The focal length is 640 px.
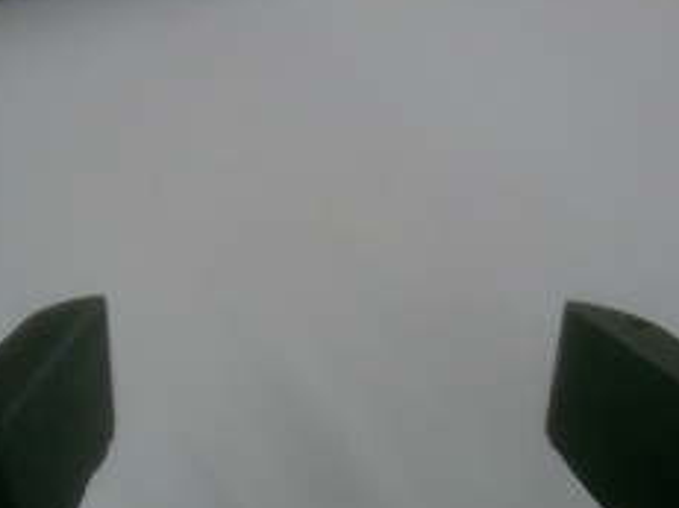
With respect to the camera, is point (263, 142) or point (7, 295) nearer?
point (7, 295)

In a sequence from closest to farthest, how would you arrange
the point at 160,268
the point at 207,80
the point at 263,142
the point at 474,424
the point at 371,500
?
the point at 371,500, the point at 474,424, the point at 160,268, the point at 263,142, the point at 207,80

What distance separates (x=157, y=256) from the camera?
0.800 feet

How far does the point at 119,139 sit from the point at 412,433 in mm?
181

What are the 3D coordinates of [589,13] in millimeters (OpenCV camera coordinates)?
(143, -139, 394)

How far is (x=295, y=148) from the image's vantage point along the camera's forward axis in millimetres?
292

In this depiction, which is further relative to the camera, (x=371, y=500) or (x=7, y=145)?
(x=7, y=145)

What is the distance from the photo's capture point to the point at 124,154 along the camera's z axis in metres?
0.28

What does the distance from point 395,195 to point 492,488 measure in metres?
0.13

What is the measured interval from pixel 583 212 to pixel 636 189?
0.107 feet

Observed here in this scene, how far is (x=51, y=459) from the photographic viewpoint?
0.234 feet

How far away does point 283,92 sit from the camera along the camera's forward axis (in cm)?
31.7

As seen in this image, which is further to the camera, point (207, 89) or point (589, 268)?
point (207, 89)

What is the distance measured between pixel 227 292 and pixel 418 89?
0.16 metres

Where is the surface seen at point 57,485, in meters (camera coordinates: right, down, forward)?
(-0.034, 0.028, 0.072)

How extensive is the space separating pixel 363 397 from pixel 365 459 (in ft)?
0.07

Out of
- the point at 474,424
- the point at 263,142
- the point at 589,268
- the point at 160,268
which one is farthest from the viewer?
the point at 263,142

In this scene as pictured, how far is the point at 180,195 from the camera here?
266mm

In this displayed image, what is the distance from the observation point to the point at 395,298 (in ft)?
0.80

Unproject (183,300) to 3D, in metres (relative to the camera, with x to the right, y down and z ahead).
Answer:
(-0.058, 0.017, 0.233)

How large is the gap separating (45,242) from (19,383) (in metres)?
0.19

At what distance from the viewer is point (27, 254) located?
0.779ft

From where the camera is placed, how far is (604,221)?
0.931 feet
